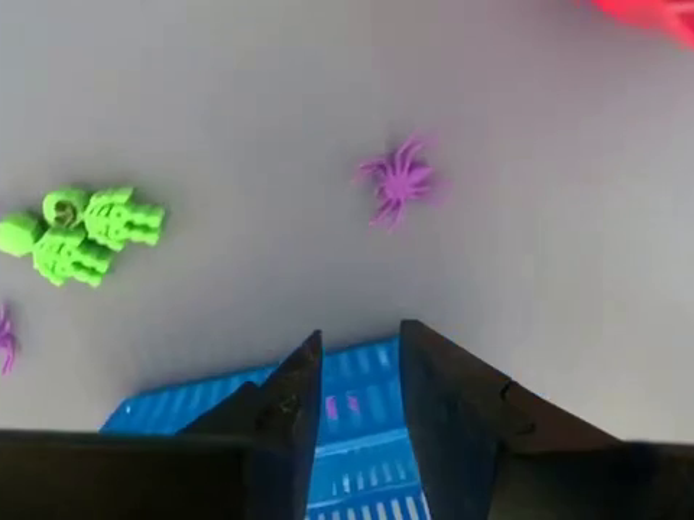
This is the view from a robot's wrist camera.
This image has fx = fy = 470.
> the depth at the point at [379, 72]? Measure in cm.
~14.3 centimetres
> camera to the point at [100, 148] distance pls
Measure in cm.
~13.9 centimetres
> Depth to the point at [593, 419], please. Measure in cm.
~23.0 centimetres
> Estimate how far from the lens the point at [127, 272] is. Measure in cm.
~15.8 centimetres
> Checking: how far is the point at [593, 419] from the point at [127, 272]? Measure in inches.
~8.6 inches
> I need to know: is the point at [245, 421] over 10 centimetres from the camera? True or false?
false
